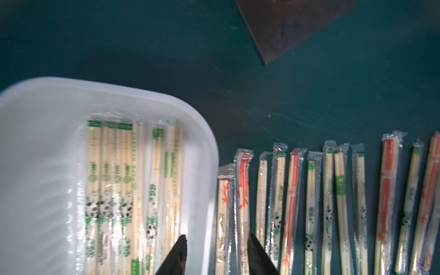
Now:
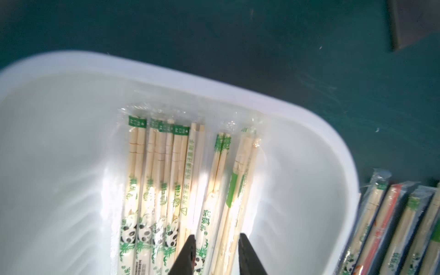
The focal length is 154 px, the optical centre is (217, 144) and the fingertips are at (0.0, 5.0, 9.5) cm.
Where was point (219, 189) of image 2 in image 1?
[160, 167]
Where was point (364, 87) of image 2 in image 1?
[251, 88]
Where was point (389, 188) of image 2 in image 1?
[290, 156]
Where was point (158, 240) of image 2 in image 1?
[115, 213]
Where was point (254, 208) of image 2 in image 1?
[189, 181]
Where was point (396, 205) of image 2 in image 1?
[300, 168]
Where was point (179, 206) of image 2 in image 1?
[130, 182]
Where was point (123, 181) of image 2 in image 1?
[85, 167]
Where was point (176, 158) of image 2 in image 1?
[124, 146]
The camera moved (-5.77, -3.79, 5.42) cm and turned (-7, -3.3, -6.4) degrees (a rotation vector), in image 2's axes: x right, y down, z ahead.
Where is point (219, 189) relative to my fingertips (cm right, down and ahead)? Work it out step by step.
In image 1: (160, 167)
Lens distortion: small
With the camera's turn undone = (160, 167) rotated by (7, 3.3, 6.4) degrees = (169, 142)
Disparity in x = 169 - 219 = -50 px
Pixels from centre = 169 - 217 = -48 px
Depth = (focal length · move right - pixels from centre · move ahead) / disparity = (154 · (-5.77) - (-48) · 5.42) / (-50) = (-888.58 - (-260.16)) / (-50) = -628.42 / (-50) = 12.6 cm
Right of the camera ≈ 0.2 cm
Down from the camera ≈ 3.5 cm
Offset = (right, down, depth) - fingertips = (0.2, 3.5, 12.6) - (0.0, 5.0, 9.5) = (0.2, -1.5, 3.1) cm
Between the fingers? no
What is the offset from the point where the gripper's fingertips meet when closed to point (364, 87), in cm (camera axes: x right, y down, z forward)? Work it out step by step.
In image 1: (251, 88)
Lens distortion: small
With the camera's turn undone = (251, 88) rotated by (7, 3.3, 6.4) degrees = (270, 70)
Disparity in x = 270 - 364 = -94 px
Pixels from centre = 270 - 217 = 53 px
Depth = (focal length · move right - pixels from centre · move ahead) / disparity = (154 · (-5.77) - 53 · 5.42) / (-94) = (-888.58 - 287.26) / (-94) = -1175.84 / (-94) = 12.5 cm
Right of the camera ≈ 11.9 cm
Down from the camera ≈ -4.4 cm
Offset = (right, down, depth) - fingertips = (11.9, -4.4, 12.5) - (0.0, 5.0, 9.5) = (11.9, -9.4, 3.0) cm
Between the fingers? no
